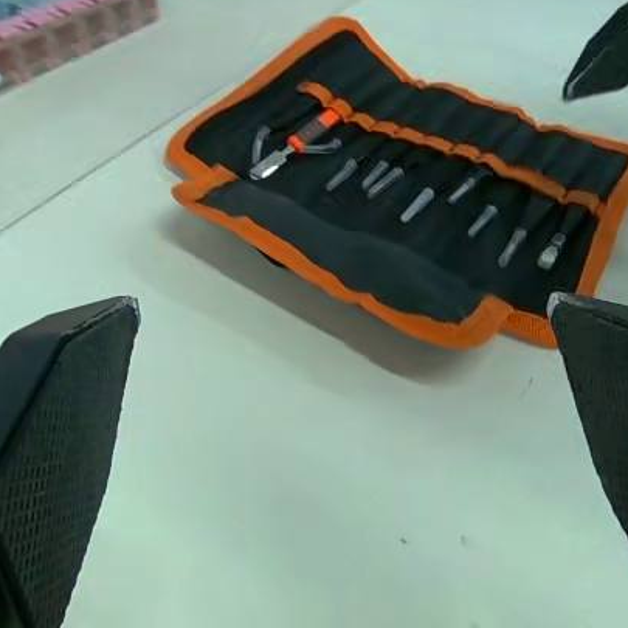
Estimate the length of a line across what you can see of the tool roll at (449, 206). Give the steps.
True size ≈ 21.5 cm
Opposite edges: (214, 106), (602, 271)
Size in pixels = √((602 - 214)² + (271 - 106)²) = 422 px
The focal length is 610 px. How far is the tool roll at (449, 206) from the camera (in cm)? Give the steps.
Depth = focal length · true size / size in pixels = 610 · 21.5 / 422 = 31.1 cm
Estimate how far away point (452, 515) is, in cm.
18.2
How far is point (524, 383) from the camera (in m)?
0.220
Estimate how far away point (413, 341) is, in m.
0.234
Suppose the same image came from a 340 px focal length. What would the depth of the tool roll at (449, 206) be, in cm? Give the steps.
Depth = focal length · true size / size in pixels = 340 · 21.5 / 422 = 17.3 cm
